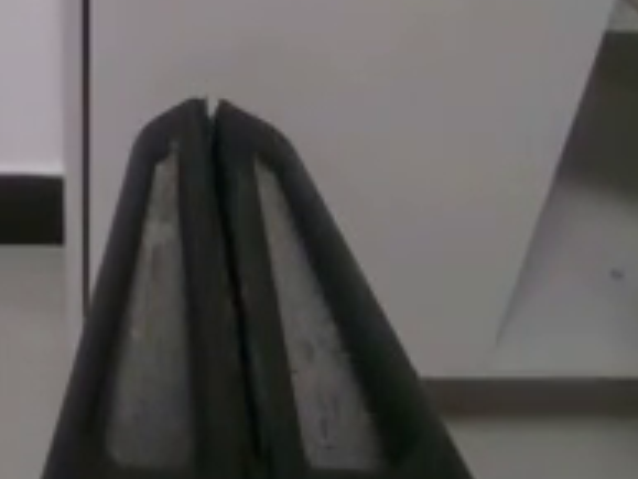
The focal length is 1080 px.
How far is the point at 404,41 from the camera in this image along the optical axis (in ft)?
1.593

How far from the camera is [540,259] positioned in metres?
0.734

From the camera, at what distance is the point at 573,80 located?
1.710 feet

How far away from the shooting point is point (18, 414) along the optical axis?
745mm

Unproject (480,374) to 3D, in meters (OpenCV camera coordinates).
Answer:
(0.090, 0.078, 0.661)

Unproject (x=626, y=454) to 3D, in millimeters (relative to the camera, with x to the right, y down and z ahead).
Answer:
(202, 144, 792)

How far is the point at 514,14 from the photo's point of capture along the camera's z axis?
19.22 inches

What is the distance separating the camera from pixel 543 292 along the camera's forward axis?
714 millimetres

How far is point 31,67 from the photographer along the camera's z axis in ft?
2.489

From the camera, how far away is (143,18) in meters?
0.449

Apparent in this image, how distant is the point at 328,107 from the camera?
503mm
